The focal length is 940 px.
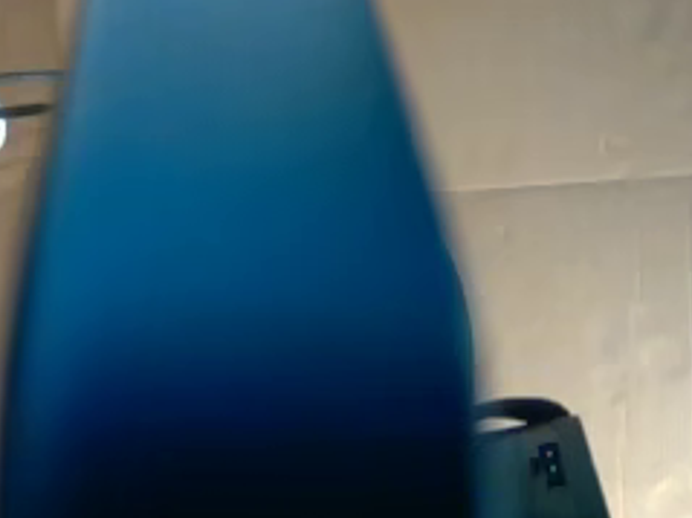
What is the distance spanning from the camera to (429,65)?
97.9 cm

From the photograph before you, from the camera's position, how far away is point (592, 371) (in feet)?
3.414

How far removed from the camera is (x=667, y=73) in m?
0.985

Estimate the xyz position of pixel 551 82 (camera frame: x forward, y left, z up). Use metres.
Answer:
(0.985, -0.202, 0.179)

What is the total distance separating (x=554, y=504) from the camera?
0.889 feet

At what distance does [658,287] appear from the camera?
1.026 m

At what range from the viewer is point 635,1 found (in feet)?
3.186

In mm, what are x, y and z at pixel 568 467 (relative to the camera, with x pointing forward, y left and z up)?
(277, -59, -57)

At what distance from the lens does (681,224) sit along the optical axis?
3.328 feet

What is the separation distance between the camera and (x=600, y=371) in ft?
3.414

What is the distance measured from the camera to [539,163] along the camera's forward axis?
999mm
